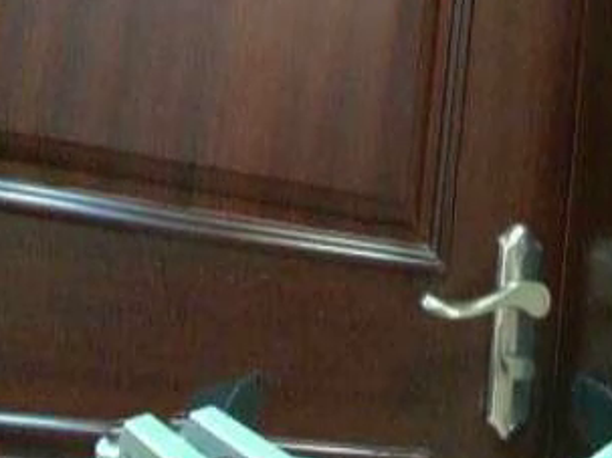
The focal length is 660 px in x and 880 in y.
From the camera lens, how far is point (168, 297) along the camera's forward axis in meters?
0.544

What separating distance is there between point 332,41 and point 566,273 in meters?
0.259

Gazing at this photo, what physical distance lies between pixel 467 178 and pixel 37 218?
0.351 m

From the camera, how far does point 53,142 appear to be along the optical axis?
0.535 meters

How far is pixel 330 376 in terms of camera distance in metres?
0.559

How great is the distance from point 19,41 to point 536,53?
0.432 metres

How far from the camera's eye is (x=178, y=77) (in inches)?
21.41

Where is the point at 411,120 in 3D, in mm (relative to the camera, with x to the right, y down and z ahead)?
(93, -72, 565)

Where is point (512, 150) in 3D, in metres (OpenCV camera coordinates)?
(0.187, -0.053, 0.574)

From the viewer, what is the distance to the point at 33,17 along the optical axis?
532mm

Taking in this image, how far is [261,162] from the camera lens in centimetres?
55.2

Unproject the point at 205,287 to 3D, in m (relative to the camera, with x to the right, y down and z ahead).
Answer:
(-0.079, 0.034, 0.547)

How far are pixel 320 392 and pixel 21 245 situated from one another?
0.814ft

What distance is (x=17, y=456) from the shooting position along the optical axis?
0.535 meters

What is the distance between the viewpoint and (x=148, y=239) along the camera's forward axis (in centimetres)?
54.2

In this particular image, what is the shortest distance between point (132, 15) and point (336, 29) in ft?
0.541

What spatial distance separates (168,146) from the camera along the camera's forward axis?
54.4 cm

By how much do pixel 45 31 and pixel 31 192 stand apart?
0.095 meters
